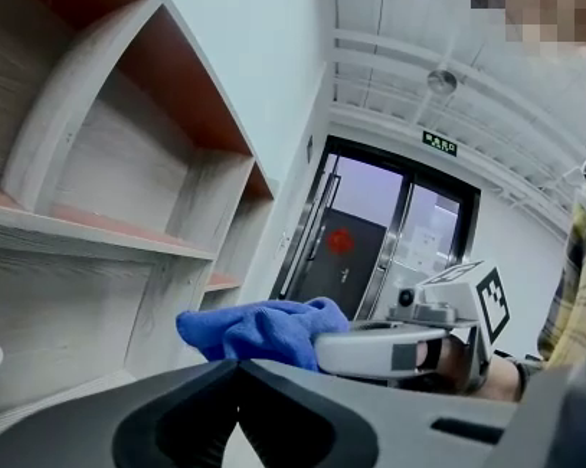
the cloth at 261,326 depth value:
13 cm
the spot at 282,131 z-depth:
96 cm
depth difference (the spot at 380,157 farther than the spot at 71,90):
242 cm
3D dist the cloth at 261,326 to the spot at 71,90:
22 cm
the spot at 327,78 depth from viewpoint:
166 cm
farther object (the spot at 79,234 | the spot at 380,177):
the spot at 380,177
